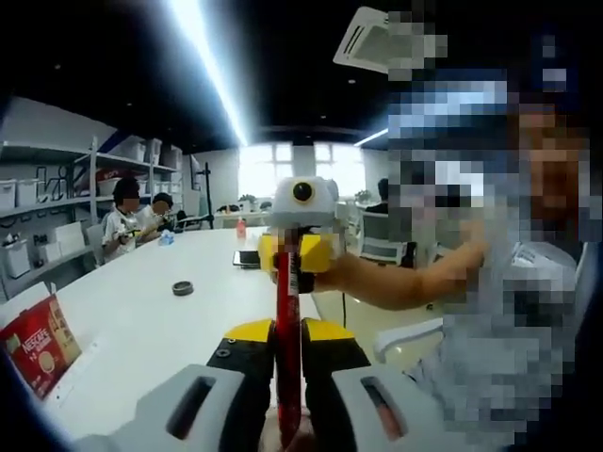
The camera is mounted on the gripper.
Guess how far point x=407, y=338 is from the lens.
Around 43.5cm.
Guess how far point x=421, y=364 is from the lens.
Around 32.8cm.
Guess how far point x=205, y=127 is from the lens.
Around 350.5cm.
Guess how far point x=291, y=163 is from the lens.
Around 475.3cm.
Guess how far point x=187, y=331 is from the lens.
Around 39.7cm.
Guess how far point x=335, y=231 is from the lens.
Around 22.8cm.
